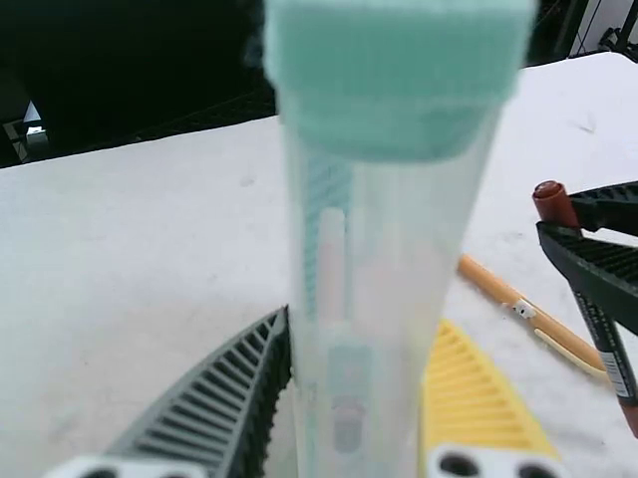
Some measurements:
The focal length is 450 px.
Report the depth value at pixel (525,186). Report lengths in inches. Answer: about 15.9 inches
Report the depth value at pixel (149,16). Report lengths in inches. Answer: about 23.8 inches
Report the depth value at pixel (42,102). Report lengths in inches. Answer: about 26.2 inches
Report the depth value at pixel (72,365). Report lengths in inches. Answer: about 10.8 inches
Report the depth value at pixel (617,269). Report lengths in inches. Answer: about 5.5 inches
Report the depth value at pixel (579,320). Report lengths in inches. Answer: about 11.4 inches
How much is the distance from pixel (516,261) to pixel (617,269)? Report lengths in inches. Answer: about 7.9 inches
